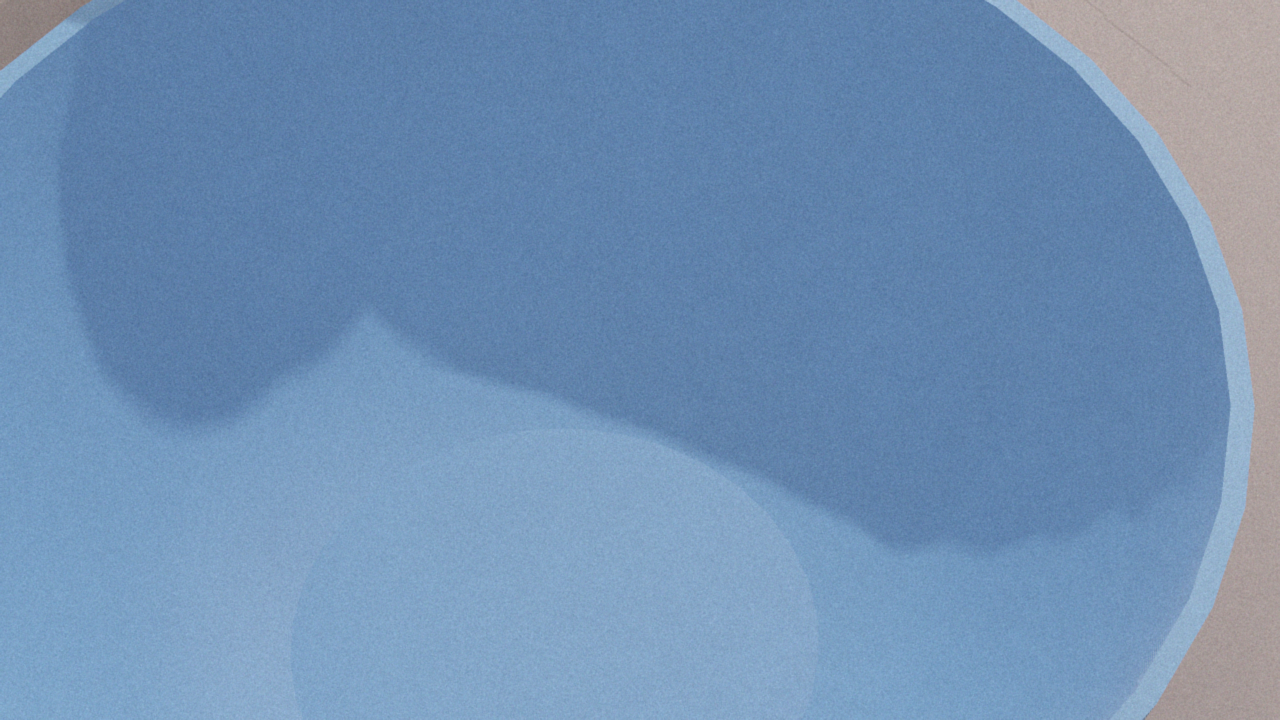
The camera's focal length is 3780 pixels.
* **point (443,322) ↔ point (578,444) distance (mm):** 28
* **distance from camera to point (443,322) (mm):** 560
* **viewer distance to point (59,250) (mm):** 530
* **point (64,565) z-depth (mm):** 520
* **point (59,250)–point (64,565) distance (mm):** 45
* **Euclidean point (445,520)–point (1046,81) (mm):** 107
